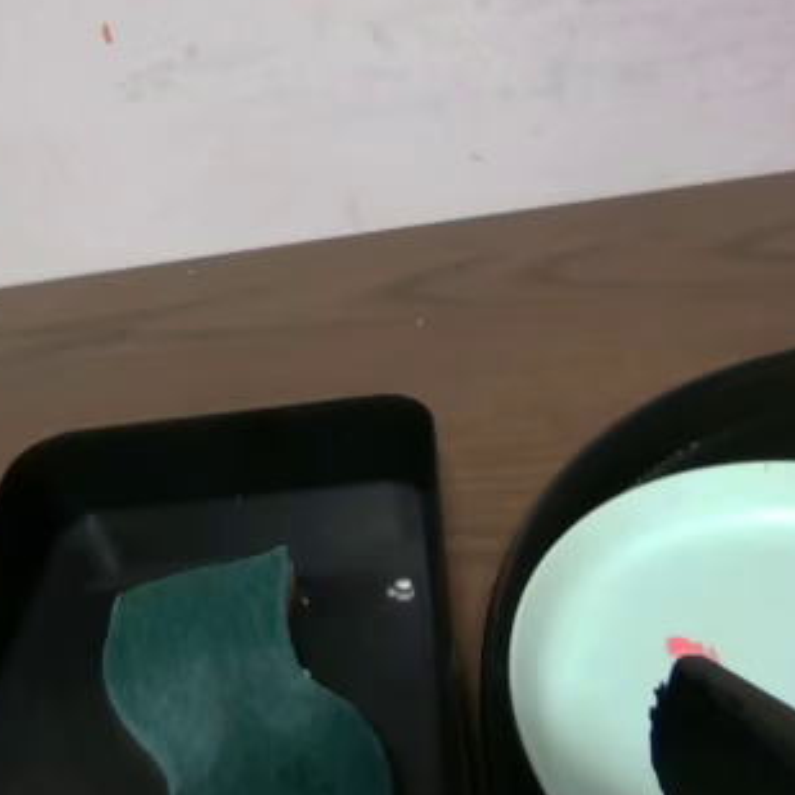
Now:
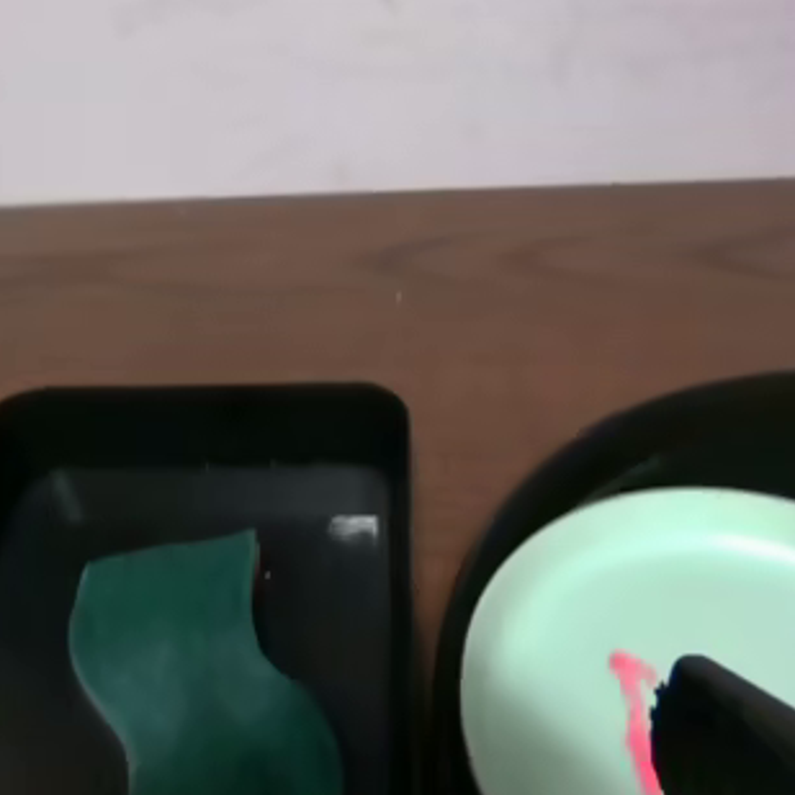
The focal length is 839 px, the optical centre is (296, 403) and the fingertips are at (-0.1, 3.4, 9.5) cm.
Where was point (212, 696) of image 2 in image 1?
[250, 711]
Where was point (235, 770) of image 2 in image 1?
[276, 782]
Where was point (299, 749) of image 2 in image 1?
[343, 758]
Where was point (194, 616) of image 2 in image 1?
[228, 633]
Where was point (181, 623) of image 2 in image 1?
[215, 642]
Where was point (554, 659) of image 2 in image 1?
[607, 653]
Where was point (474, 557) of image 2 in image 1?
[514, 555]
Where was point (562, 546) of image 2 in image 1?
[604, 535]
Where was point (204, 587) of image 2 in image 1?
[237, 604]
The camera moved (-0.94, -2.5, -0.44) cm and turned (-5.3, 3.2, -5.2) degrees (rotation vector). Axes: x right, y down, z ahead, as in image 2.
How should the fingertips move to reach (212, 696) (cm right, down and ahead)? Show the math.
In image 1: (250, 711)
Lens distortion: small
Corrected for the turn = (250, 711) rotated by (5.3, -3.2, 5.2) degrees = (181, 620)
Shift in y = 620 - 696 = -76 px
Pixels from centre = 620 - 403 = 217 px
Depth = (focal length · move down - pixels from centre · move ahead) / shift = (839 · (-2.5) - 217 · (-0.44)) / (-76) = (-2097.5 - (-95.48)) / (-76) = -2002.02 / (-76) = 26.3 cm
Right of the camera = (x - centre x) · depth / focal length = (212 - 296) · 26.3 / 839 = -2.6 cm
Down from the camera = (y - centre y) · depth / focal length = (696 - 403) · 26.3 / 839 = 9.2 cm
Offset = (right, down, depth) - fingertips = (-2.6, 9.2, 26.3) - (-0.1, 3.4, 9.5) = (-2.5, 5.8, 16.8) cm
Between the fingers? no
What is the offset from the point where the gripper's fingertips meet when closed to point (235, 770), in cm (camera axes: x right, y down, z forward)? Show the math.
In image 1: (276, 782)
Lens distortion: small
Corrected for the turn = (276, 782) rotated by (5.3, -3.2, 5.2) degrees = (201, 688)
Shift in y = 688 - 770 = -82 px
Pixels from centre = 688 - 403 = 285 px
Depth = (focal length · move down - pixels from centre · move ahead) / shift = (839 · (-2.5) - 285 · (-0.44)) / (-82) = (-2097.5 - (-125.4)) / (-82) = -1972.1 / (-82) = 24.0 cm
Right of the camera = (x - centre x) · depth / focal length = (235 - 296) · 24.0 / 839 = -1.7 cm
Down from the camera = (y - centre y) · depth / focal length = (770 - 403) · 24.0 / 839 = 10.5 cm
Offset = (right, down, depth) - fingertips = (-1.7, 10.5, 24.0) - (-0.1, 3.4, 9.5) = (-1.6, 7.1, 14.5) cm
Between the fingers? no
